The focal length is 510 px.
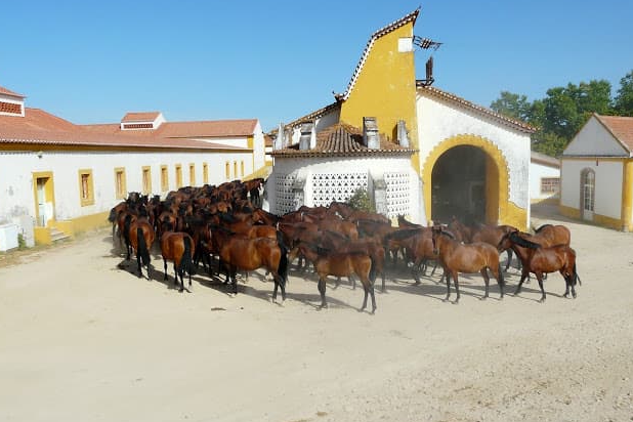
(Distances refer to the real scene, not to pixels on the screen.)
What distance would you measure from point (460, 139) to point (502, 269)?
7.81 m

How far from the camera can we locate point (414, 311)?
9621mm

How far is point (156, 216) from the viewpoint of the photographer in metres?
15.8

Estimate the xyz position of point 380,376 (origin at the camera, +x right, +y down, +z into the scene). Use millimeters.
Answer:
(837, 2165, 6724)

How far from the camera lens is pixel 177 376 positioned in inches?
264

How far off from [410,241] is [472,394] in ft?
18.5

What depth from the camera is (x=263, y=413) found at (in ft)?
18.9

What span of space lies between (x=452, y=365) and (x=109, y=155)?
20.0m

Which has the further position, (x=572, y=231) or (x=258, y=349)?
(x=572, y=231)

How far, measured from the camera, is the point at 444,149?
65.2 feet

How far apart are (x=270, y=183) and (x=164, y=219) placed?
6516mm

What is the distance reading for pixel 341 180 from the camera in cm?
1742

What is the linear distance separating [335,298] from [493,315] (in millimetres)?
3067

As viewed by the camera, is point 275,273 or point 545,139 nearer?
point 275,273

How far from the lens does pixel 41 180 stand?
18183mm

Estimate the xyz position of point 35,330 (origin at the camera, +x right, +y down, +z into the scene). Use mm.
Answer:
(-4676, 1984, 8485)

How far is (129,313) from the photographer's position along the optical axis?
934cm

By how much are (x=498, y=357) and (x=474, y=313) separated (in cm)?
218

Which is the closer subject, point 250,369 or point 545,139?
point 250,369

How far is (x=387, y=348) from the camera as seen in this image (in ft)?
25.3

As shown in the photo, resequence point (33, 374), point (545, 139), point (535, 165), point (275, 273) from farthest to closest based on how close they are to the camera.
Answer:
point (545, 139), point (535, 165), point (275, 273), point (33, 374)

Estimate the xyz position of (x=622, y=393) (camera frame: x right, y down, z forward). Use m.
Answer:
(3.70, 2.21, 6.25)

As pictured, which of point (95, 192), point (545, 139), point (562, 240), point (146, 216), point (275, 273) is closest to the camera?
point (275, 273)
